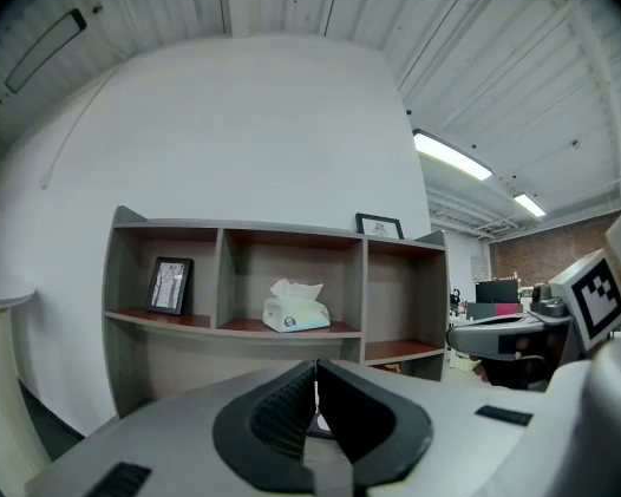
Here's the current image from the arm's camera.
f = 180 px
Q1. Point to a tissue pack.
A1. (295, 308)

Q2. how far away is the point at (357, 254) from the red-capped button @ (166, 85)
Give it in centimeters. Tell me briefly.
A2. The camera can't see the red-capped button from here.

